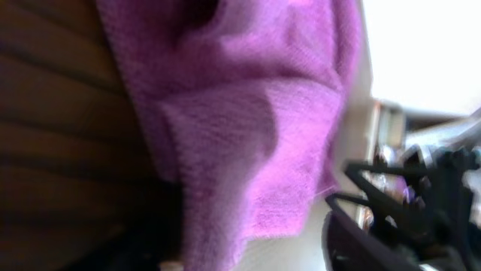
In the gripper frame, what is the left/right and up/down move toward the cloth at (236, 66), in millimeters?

2 millimeters to the left, 48 millimeters up

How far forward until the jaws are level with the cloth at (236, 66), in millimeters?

about 64 millimeters

